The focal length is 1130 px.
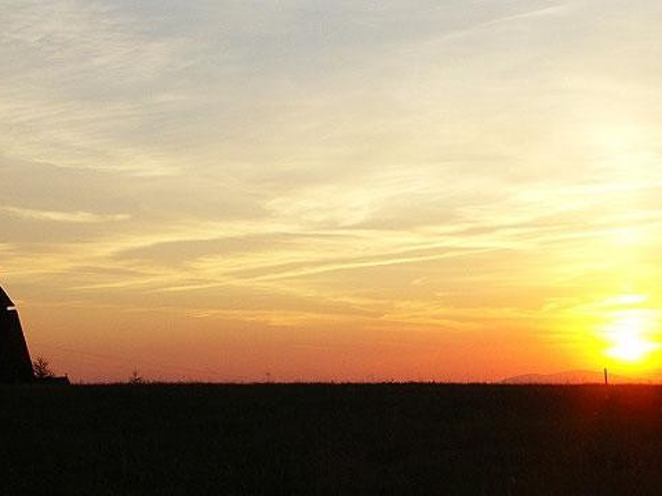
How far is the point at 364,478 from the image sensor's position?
1081 inches

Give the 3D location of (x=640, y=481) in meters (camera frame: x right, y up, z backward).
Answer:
(7.29, -5.51, -26.74)

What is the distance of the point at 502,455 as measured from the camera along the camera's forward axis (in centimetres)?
3055

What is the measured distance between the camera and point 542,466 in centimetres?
2890

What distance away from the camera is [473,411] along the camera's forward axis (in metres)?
37.3

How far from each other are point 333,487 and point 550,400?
1477cm

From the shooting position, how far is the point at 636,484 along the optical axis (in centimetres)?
2645

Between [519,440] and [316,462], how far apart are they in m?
6.85

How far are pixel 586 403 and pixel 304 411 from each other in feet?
31.5

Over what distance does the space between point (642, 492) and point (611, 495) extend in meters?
0.87

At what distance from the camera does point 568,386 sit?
41.6 meters

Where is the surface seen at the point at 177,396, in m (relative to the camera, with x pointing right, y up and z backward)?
(-5.44, -5.24, -39.97)

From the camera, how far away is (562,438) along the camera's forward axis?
3242cm

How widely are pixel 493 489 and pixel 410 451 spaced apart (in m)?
5.26

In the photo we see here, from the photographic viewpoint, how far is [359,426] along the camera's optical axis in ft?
112

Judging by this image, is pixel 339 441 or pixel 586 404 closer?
pixel 339 441

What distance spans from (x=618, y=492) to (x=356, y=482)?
19.7 feet

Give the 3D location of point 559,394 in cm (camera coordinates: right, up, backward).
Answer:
(806, -519, -4006)

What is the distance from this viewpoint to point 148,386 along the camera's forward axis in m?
42.0

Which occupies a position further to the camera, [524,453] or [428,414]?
[428,414]

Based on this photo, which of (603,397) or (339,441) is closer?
(339,441)
